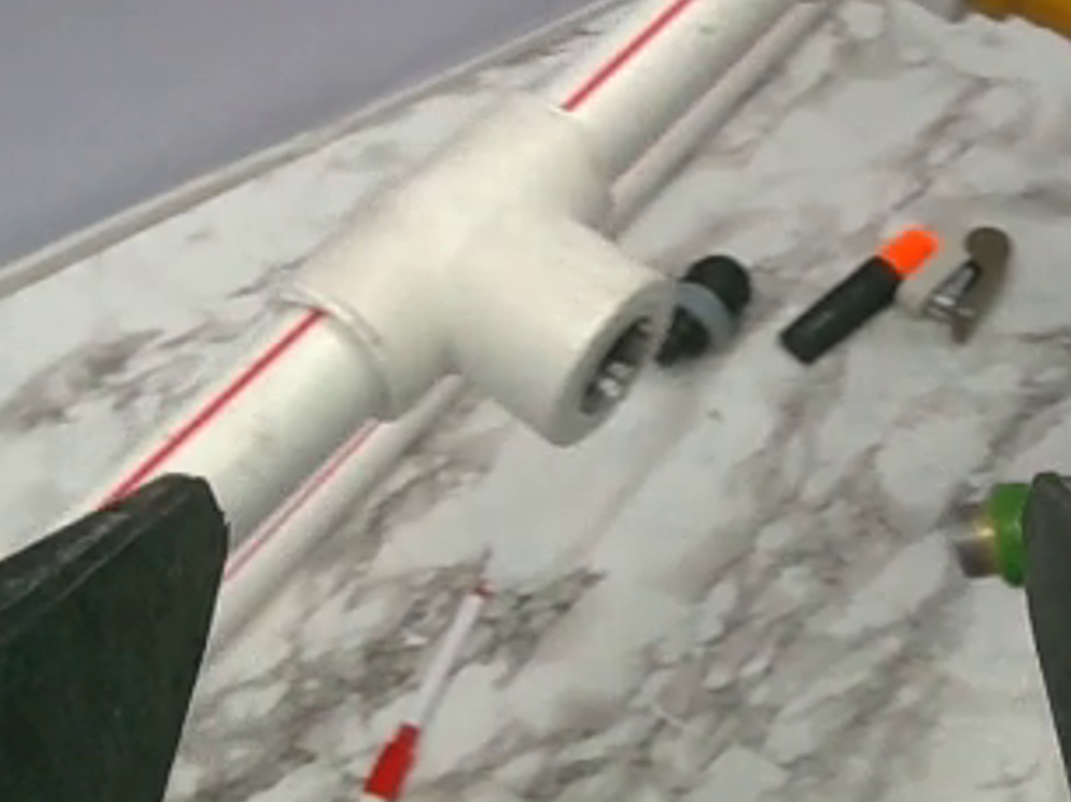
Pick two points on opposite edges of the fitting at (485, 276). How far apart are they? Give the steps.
True size ≈ 5.9 cm
Edges: (417, 171), (586, 429)
Size in the image = √((586 − 417)² + (429 − 171)²) = 308 px
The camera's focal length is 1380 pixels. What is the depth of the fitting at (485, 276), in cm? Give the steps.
Distance = focal length × true size ÷ size in the image = 1380 × 5.9 ÷ 308 = 26.4 cm
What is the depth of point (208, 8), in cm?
72.6
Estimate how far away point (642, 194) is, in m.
0.789
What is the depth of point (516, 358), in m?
0.251
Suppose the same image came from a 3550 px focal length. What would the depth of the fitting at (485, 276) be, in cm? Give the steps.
Distance = focal length × true size ÷ size in the image = 3550 × 5.9 ÷ 308 = 68.0 cm
